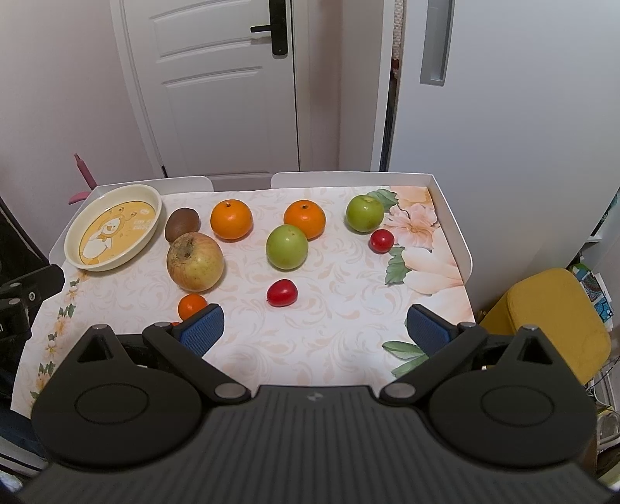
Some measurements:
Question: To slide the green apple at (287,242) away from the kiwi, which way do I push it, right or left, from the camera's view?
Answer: Right

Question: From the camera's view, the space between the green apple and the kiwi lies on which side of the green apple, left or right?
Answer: Left

